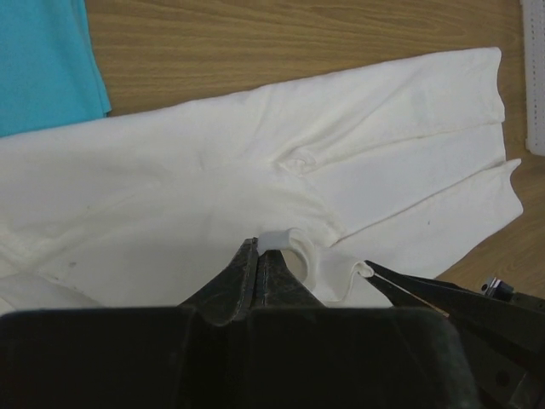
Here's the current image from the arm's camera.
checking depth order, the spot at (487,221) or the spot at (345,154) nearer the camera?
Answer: the spot at (345,154)
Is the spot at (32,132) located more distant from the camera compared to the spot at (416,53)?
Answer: no
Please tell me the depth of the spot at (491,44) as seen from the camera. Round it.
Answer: around 50 cm
